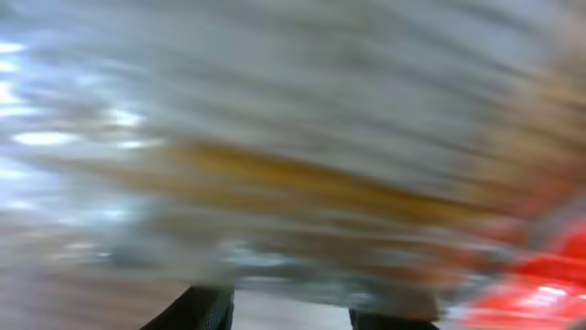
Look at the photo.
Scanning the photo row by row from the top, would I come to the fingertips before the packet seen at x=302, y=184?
no
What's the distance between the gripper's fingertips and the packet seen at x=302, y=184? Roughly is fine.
about 0.03 m
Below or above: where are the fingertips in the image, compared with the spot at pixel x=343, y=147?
below
